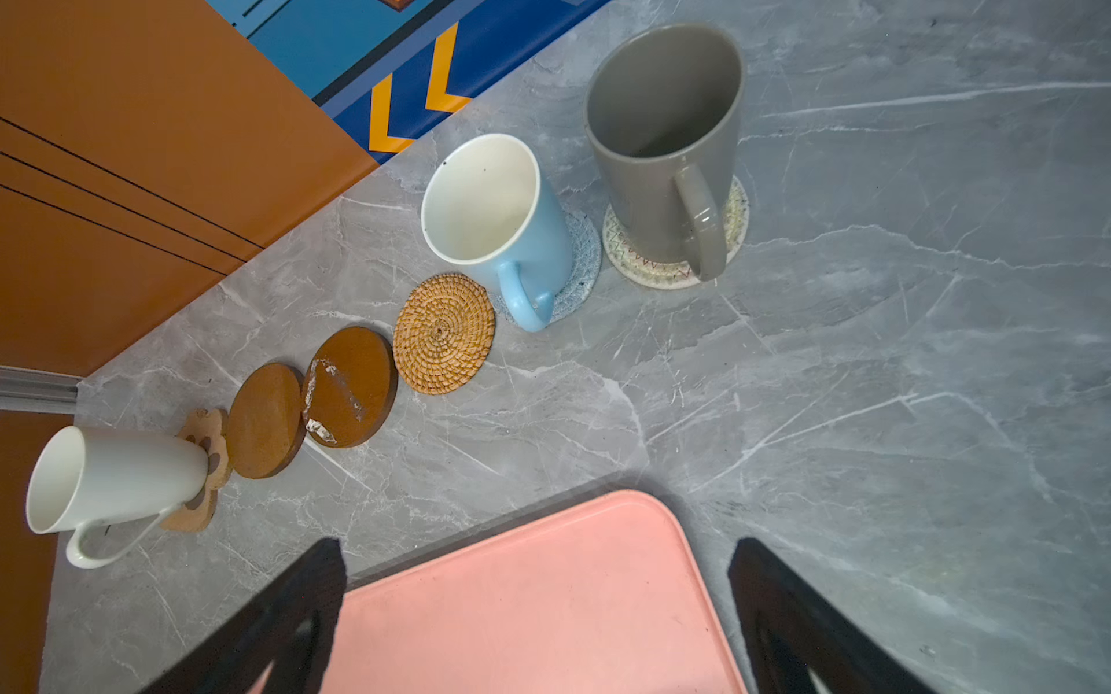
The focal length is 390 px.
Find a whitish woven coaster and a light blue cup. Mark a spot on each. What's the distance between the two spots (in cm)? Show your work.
Whitish woven coaster: pixel (661, 276), depth ≈ 29.1 cm
Light blue cup: pixel (492, 213), depth ≈ 28.7 cm
Offset across the image ≈ 13.3 cm
Depth offset = 29.1 - 28.7 = 0.4 cm
Straight-line distance = √(offset across the image² + depth offset²) = √(13.3² + 0.4²) = 13.3 cm
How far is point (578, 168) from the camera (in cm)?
35.2
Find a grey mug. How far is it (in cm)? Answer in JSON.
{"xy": [665, 88], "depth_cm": 22.8}
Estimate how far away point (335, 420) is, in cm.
36.5
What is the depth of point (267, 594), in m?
0.074
